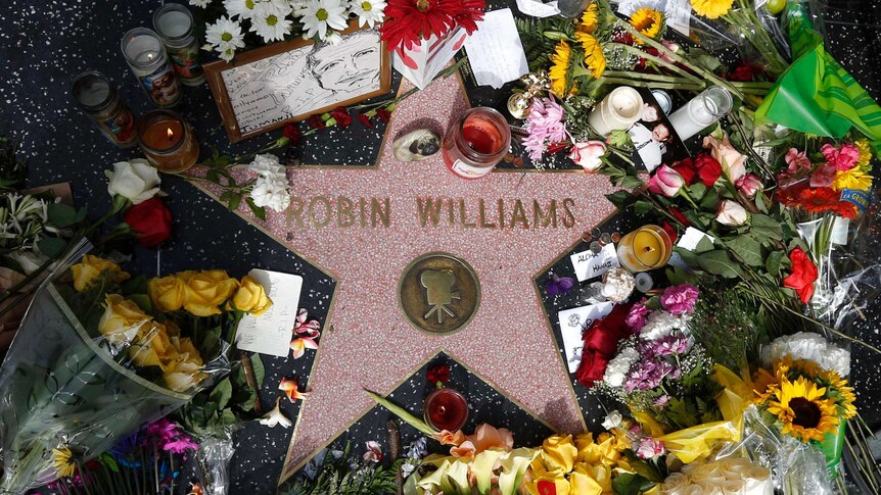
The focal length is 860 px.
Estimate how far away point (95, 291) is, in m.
1.253
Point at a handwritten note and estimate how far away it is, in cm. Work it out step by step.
Location: (274, 317)
Edge pixels: (260, 352), (286, 274)
Span in the image = sqrt((286 - 260)^2 + (352 - 274)^2) = 82 px
True span ≈ 14.2 cm
Depth = focal length * true span / span in the image = 860 * 14.2 / 82 = 148.9 cm
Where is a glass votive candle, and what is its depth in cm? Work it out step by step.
Location: (151, 66)
Edge pixels: (132, 30), (173, 105)
Span in the image = sqrt((173 - 132)^2 + (105 - 30)^2) = 85 px
True span ≈ 13.8 cm
Depth = focal length * true span / span in the image = 860 * 13.8 / 85 = 139.6 cm
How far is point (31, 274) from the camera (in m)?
1.318
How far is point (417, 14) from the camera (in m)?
1.326
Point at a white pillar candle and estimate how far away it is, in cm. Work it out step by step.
Location: (701, 111)
Edge pixels: (674, 130), (730, 93)
Span in the image = sqrt((730 - 674)^2 + (130 - 93)^2) = 67 px
True span ≈ 12.1 cm
Depth = focal length * true span / span in the image = 860 * 12.1 / 67 = 155.3 cm
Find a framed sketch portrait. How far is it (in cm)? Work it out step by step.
Location: (298, 80)
Edge pixels: (215, 100), (390, 57)
Span in the image = sqrt((390 - 215)^2 + (100 - 57)^2) = 180 px
True span ≈ 30.3 cm
Depth = focal length * true span / span in the image = 860 * 30.3 / 180 = 144.8 cm
